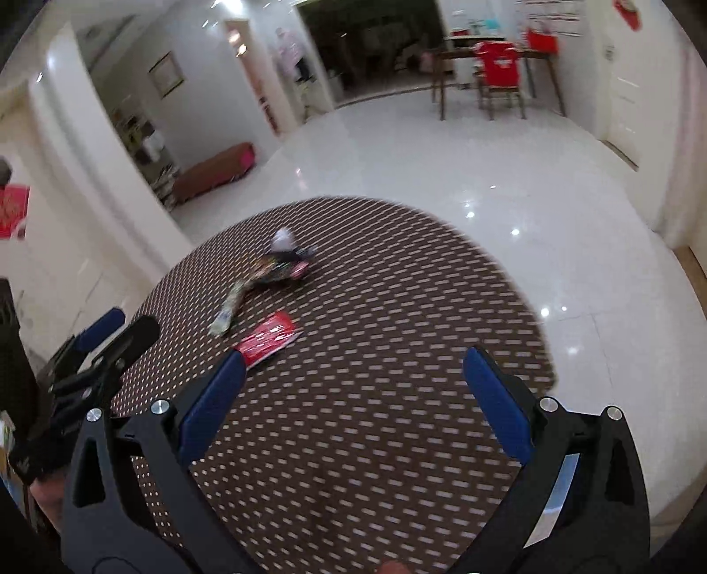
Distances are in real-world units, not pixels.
distance pixel (309, 114) to pixel (361, 41)	1.84 meters
farther from camera (pixel (343, 227) vs pixel (462, 469))	pixel (343, 227)
distance between pixel (566, 136) and pixel (462, 469)	2.73 meters
depth order pixel (361, 41) vs pixel (566, 136) - farther	pixel (361, 41)
pixel (505, 109) z-depth	2.27 meters
depth to pixel (483, 104)	2.46 meters
estimated depth of pixel (309, 114)	3.95 meters
